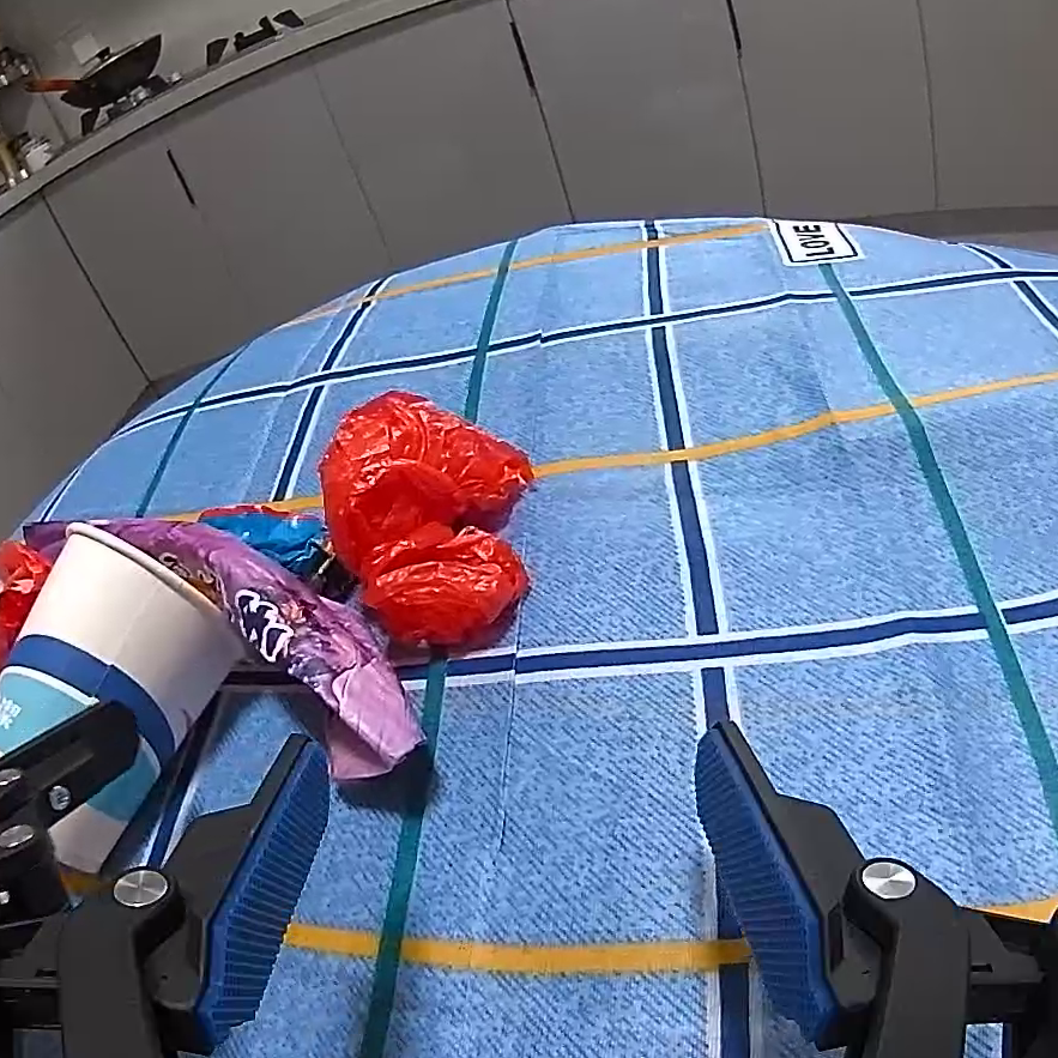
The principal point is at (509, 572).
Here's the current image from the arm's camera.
Q: What is the position of the cup expressed in the camera frame? Axes: x right, y down, z forward. Answer in centimeters.
A: (-10.3, 1.9, 17.8)
Q: Where is the purple wrapper located with respect to the camera? Answer as x, y, z in centimeters, with axes x right, y down, z forward.
A: (-5.3, 1.7, 17.8)
